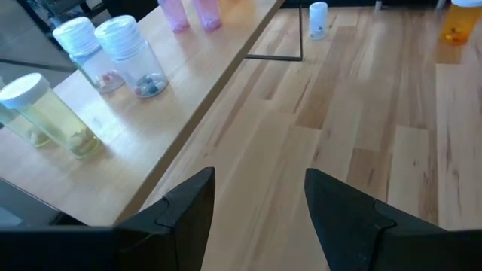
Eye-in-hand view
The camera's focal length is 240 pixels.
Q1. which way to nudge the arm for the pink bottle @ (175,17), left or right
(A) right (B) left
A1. B

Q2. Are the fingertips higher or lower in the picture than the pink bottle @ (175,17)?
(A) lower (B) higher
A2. A

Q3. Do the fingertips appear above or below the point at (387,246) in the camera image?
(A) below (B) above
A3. B

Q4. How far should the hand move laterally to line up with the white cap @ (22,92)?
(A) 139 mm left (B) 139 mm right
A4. A

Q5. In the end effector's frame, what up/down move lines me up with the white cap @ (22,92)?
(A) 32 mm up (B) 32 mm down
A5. A

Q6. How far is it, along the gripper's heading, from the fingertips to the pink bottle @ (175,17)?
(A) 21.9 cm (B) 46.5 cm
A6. A

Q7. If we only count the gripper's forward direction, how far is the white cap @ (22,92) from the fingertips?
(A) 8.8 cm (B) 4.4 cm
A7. B

